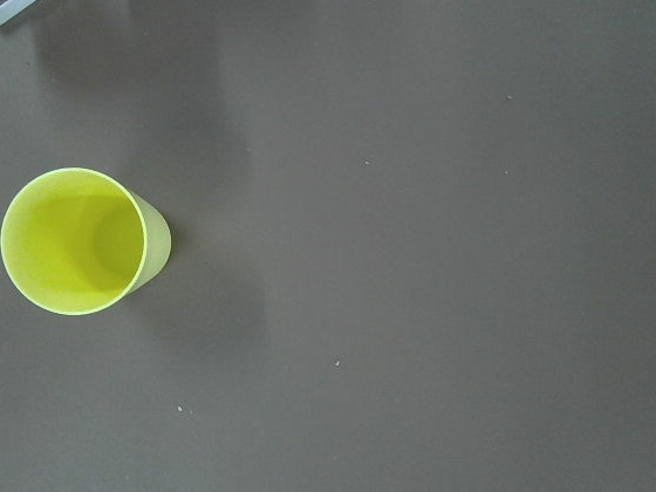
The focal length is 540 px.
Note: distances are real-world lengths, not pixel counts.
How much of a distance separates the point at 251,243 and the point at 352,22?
15.8cm

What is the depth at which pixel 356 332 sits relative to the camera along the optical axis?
360 mm

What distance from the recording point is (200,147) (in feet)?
1.175

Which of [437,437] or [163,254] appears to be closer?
[163,254]

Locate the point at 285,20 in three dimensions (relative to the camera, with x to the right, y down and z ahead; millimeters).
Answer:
(-28, -147, 358)

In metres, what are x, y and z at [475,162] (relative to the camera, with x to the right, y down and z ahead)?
(0.096, -0.055, 0.360)

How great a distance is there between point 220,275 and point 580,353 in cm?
24.2

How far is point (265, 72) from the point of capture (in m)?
0.358

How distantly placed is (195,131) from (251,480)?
0.235 metres

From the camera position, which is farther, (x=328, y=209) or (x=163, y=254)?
(x=328, y=209)

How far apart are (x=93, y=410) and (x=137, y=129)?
190mm

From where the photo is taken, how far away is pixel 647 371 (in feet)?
1.187

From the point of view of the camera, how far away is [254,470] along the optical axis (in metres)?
0.361

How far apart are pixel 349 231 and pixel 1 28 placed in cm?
26.8

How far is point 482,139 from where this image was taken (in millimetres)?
359

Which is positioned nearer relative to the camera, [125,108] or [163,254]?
[163,254]

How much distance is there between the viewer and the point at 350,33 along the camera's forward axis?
0.358 metres

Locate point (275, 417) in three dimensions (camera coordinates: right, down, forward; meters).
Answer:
(-0.035, 0.114, 0.360)

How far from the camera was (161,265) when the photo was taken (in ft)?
1.110

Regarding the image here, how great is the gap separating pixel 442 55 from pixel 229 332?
229 mm

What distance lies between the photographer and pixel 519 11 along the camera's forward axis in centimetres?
35.9
